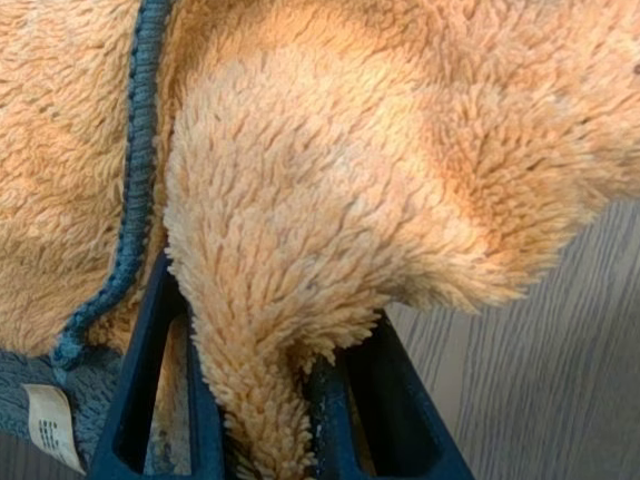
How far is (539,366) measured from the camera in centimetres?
54.3

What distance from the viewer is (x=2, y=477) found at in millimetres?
505

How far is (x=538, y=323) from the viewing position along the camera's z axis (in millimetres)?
533

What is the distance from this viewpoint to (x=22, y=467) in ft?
1.656

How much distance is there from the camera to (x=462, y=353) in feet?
1.741

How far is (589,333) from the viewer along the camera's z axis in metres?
0.542

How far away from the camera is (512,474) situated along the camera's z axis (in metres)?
0.564

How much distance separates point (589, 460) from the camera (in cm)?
57.1

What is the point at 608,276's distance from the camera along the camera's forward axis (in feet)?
1.747
